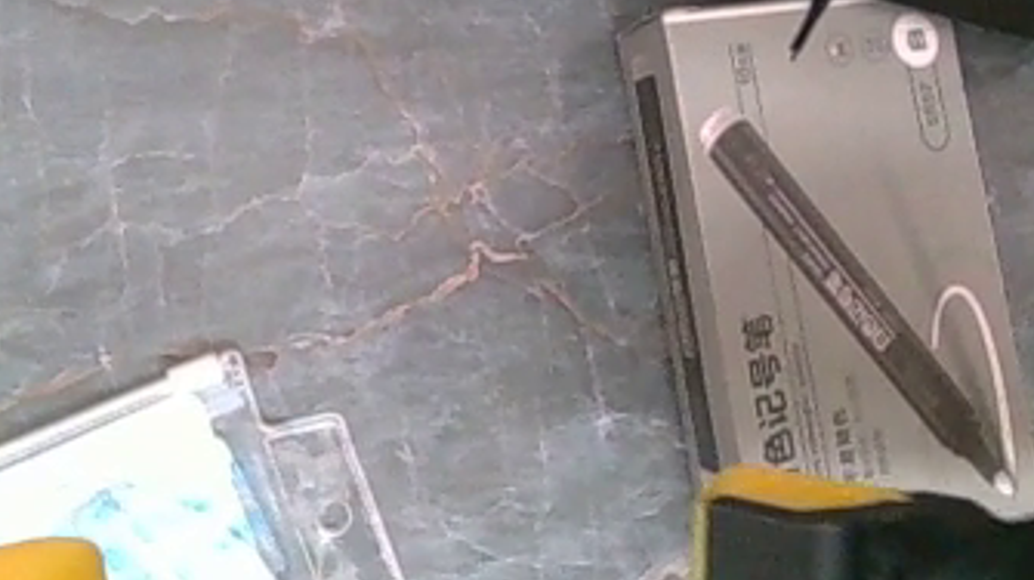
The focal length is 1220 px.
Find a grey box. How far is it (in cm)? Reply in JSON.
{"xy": [813, 186], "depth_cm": 29.6}
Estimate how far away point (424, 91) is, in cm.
30.0
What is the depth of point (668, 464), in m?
0.311
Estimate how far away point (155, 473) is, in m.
0.264
